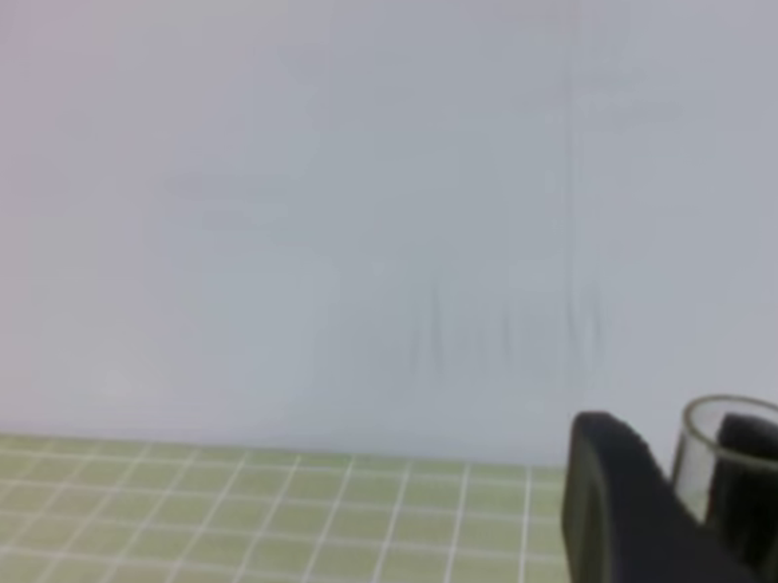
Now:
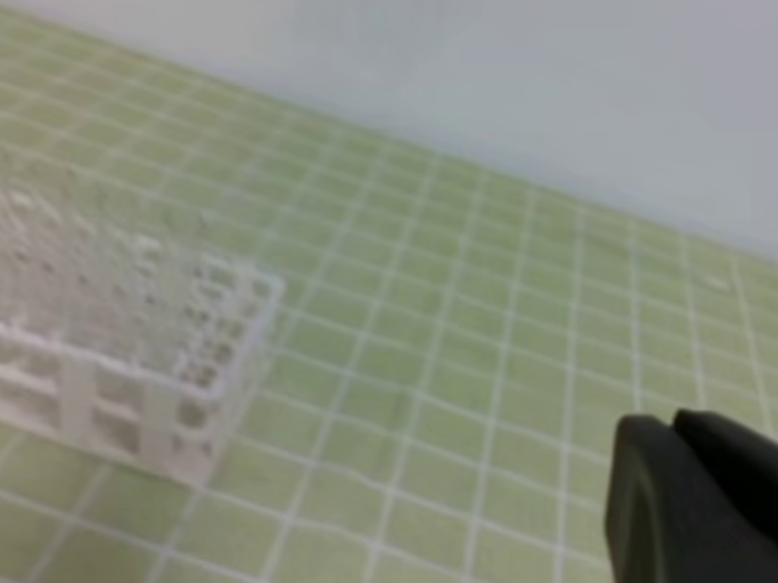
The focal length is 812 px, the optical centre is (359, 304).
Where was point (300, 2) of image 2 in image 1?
[451, 361]
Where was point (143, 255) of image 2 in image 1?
out of view
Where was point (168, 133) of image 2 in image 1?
[349, 572]
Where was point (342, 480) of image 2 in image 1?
out of view
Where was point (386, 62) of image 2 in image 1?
[569, 396]
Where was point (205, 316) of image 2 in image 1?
out of view
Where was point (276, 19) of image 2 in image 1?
[429, 385]
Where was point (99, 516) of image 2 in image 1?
out of view
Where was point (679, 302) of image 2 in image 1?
out of view
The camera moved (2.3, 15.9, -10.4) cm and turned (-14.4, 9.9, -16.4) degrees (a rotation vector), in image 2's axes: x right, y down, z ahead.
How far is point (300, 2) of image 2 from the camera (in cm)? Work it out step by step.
Match in image 1: (451, 361)
Lens distortion: small
Corrected for the turn = (451, 361) rotated by (14.4, -9.9, 16.4) degrees = (321, 162)
Parallax in y = 162 - 2 = 160 px
Pixels from centre = 162 - 304 = -142 px
Depth = (focal length * move down - pixels from centre * move ahead) / parallax = (812 * 15.9 - (-142) * (-10.4)) / 160 = (12910.8 - 1476.8) / 160 = 11434 / 160 = 71.5 cm
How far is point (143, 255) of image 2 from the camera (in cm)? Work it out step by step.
Match in image 1: out of view, so can't triangulate
Depth: about 44.0 cm
